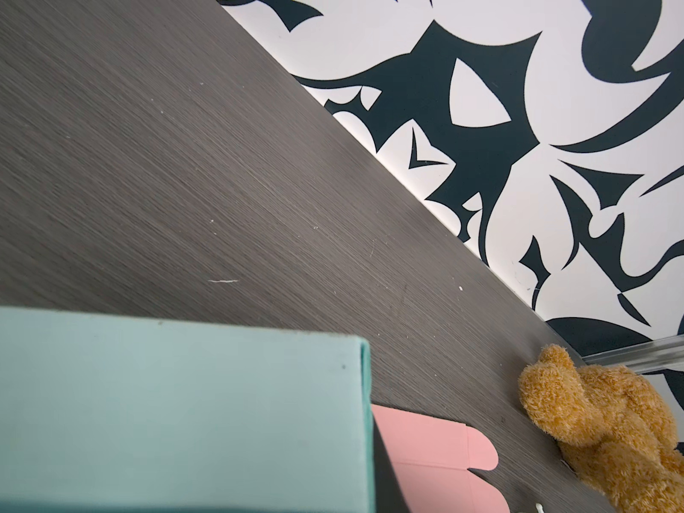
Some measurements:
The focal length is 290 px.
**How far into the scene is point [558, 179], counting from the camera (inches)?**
17.9 in

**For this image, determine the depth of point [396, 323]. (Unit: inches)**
13.3 in

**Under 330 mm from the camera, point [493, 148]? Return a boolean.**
false

